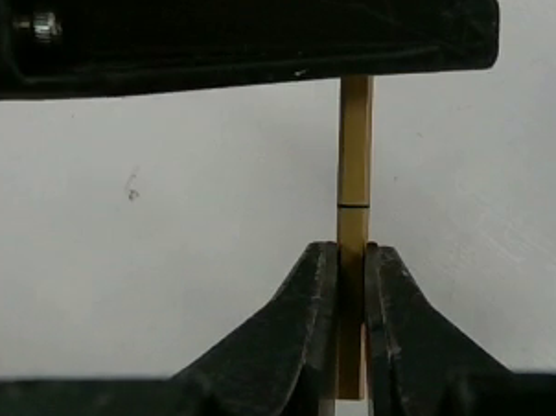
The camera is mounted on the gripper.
Depth of the spot at (43, 23) from the viewer? Answer in m. Round it. 0.10 m
How big is the depth gap between the spot at (404, 96) and the spot at (6, 396)? Answer in m. Round it. 0.34 m
For this image, determine the depth of the spot at (426, 212). Answer in m. Round it. 0.35 m
If you measured straight from the spot at (43, 23) to the spot at (404, 96) with a ruler, what would you get? Answer in m. Round it. 0.30 m
